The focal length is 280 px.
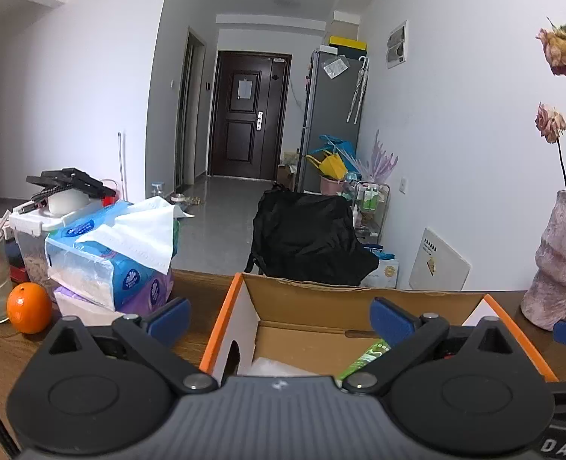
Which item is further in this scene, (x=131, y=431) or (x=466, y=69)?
(x=466, y=69)

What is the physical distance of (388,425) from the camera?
1.70 inches

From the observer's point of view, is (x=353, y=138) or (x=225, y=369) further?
(x=353, y=138)

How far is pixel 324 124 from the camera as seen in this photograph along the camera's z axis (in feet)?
8.802

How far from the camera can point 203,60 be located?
3.334m

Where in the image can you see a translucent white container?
[271,367]

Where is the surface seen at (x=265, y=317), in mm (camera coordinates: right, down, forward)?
(-20, 104, 323)

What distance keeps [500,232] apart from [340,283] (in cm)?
69.9

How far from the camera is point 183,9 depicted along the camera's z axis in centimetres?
219.0

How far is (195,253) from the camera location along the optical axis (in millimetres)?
2064

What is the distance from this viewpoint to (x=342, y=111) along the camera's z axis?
2.626 metres

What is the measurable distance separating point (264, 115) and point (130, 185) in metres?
2.613

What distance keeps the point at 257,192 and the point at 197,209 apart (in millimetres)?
1105

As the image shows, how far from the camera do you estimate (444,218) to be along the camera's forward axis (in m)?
1.173

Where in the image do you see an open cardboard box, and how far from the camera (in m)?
(320,299), 0.312 m

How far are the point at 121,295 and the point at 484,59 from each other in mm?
1391

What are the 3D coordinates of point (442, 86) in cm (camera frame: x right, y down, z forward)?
(84.0, -75.5, 116.3)

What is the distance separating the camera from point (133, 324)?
8.4cm

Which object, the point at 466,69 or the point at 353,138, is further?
the point at 353,138
